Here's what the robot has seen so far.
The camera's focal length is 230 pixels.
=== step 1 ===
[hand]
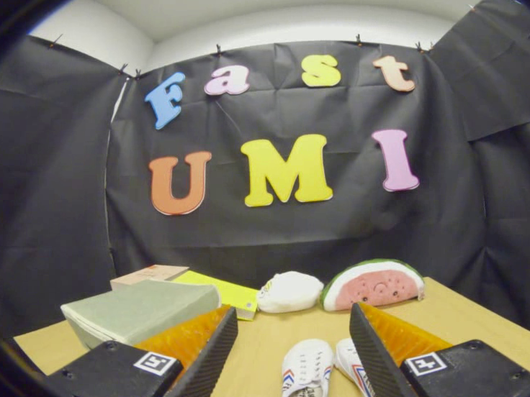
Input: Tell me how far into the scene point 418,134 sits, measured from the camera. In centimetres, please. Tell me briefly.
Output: Close to 79.4 centimeters.
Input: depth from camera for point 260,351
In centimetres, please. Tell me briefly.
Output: Point 260,351 sits about 34.0 centimeters away.
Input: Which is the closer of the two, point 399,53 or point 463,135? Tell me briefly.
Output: Point 463,135 is nearer.
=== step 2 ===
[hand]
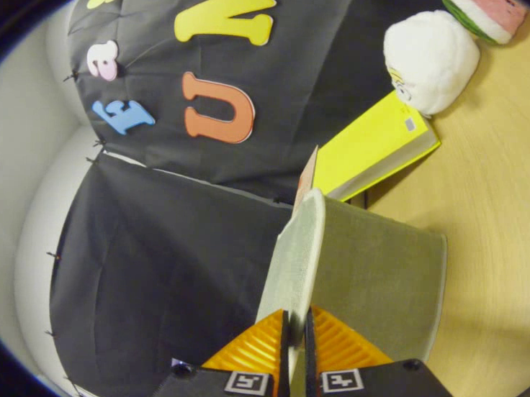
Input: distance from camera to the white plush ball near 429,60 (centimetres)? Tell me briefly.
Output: It's roughly 16.7 centimeters from the lens.
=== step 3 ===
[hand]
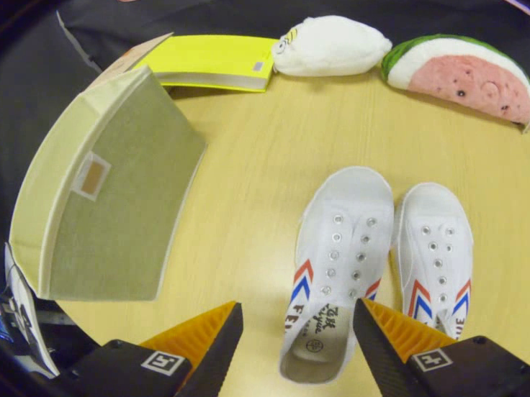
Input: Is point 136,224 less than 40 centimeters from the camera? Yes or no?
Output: yes
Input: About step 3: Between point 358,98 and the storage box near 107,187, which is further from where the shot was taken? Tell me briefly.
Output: Point 358,98 is the more distant one.
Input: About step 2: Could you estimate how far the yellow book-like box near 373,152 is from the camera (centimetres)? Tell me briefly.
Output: Around 32.0 centimeters.
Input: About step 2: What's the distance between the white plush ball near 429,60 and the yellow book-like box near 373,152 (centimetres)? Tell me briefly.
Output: They're about 18.7 centimeters apart.
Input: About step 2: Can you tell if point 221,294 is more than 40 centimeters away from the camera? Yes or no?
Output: yes
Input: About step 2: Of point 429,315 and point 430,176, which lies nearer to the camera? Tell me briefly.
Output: Pretty sure it's point 429,315.
